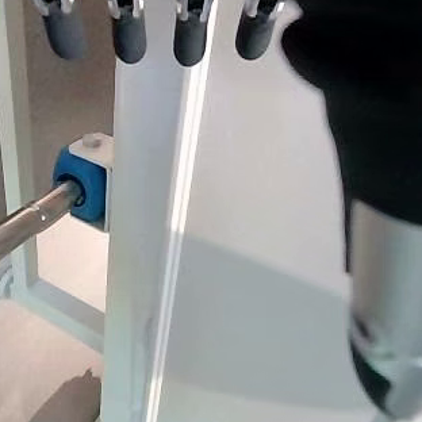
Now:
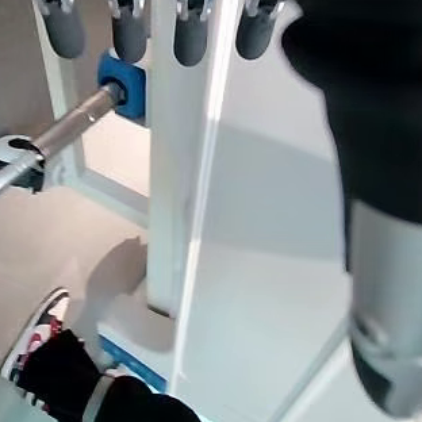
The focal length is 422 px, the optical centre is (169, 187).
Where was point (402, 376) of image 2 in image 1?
on the gripper
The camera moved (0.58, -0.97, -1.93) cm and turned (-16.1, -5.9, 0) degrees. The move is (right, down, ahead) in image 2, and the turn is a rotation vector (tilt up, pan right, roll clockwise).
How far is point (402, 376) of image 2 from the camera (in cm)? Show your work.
Same point in image 1: it moves with the camera, so can't triangulate
Depth ≈ 9.2 cm
